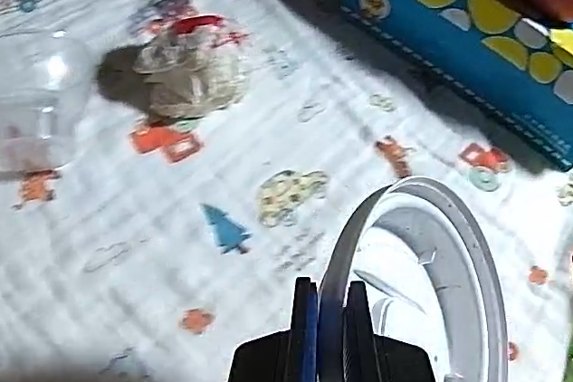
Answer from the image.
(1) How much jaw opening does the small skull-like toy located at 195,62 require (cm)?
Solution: 5.5 cm
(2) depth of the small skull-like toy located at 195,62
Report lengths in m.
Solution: 0.276 m
